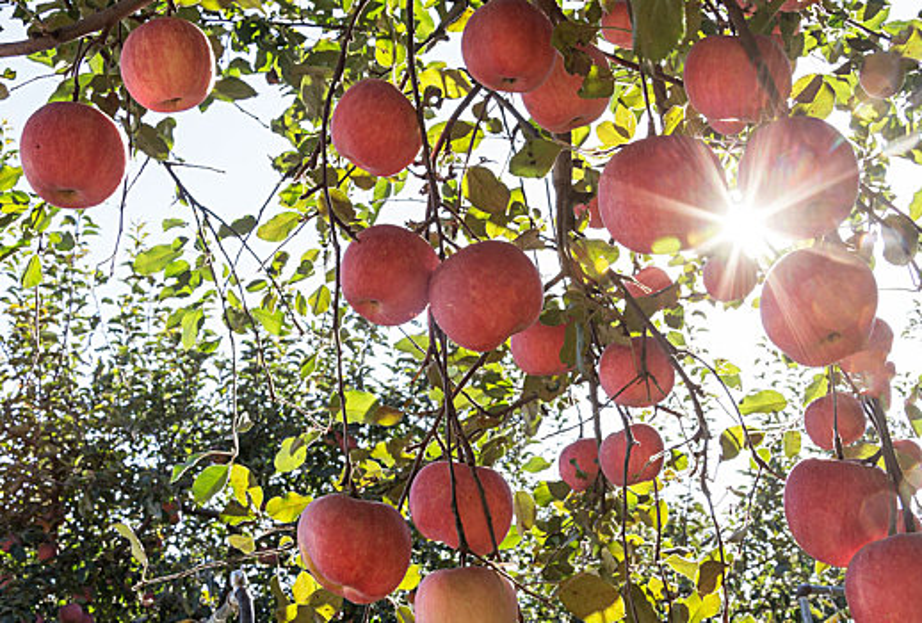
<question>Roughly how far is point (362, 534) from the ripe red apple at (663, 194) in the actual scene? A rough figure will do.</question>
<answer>33 centimeters</answer>
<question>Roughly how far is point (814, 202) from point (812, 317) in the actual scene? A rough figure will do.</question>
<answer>9 centimeters</answer>
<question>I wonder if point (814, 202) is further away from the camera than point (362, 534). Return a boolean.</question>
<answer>false</answer>
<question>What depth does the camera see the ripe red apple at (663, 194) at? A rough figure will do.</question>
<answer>74 centimeters</answer>
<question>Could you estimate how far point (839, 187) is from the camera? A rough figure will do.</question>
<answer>71 centimeters</answer>
